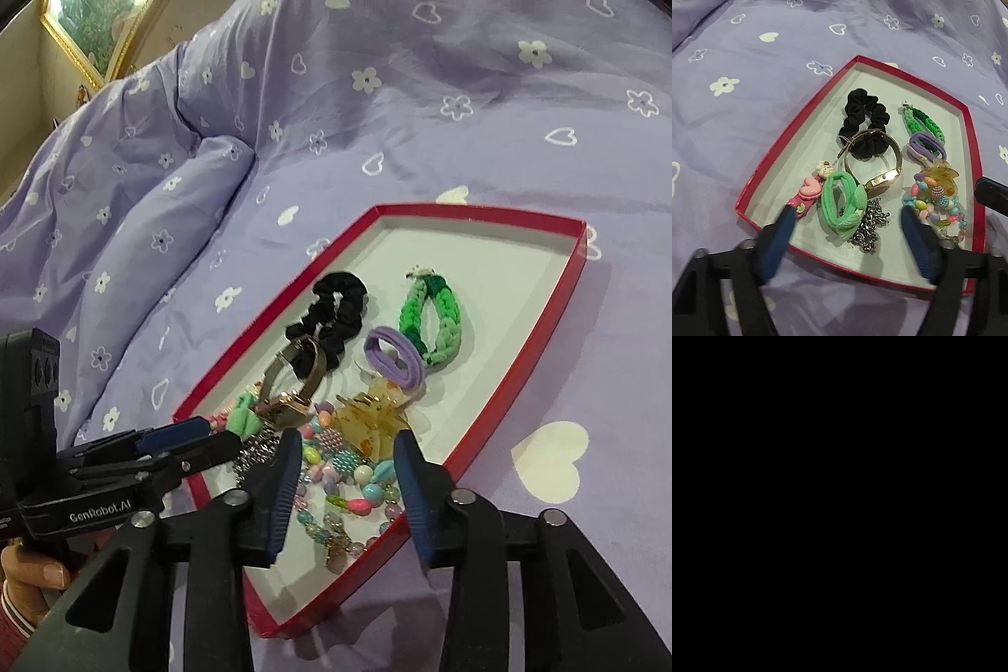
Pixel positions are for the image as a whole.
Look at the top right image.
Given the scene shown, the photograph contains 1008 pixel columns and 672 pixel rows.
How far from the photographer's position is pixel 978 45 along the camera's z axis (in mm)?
327

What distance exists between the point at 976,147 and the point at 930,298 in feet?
0.635

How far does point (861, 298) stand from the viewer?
114 millimetres

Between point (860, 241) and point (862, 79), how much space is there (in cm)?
23.4

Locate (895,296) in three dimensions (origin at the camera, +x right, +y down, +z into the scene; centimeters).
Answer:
(4.3, 10.5, 11.5)

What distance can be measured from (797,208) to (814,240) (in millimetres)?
30

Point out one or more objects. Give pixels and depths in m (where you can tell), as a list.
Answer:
- tangled silver metal chain (871, 226)
- shallow red-rimmed cardboard tray (972, 150): 0.201 m

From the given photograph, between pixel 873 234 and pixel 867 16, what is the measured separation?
1.404ft

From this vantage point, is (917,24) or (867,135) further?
(917,24)

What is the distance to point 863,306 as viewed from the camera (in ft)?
0.362

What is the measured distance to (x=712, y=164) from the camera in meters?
0.142

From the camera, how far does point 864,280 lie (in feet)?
0.400

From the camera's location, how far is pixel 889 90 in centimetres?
26.0

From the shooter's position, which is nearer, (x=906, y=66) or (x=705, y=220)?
(x=705, y=220)

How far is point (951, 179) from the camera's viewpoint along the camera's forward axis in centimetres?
16.1

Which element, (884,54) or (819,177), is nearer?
(819,177)

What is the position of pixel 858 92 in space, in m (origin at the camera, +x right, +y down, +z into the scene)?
(0.022, -0.089, 0.201)

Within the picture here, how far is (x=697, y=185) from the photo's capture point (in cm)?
12.5
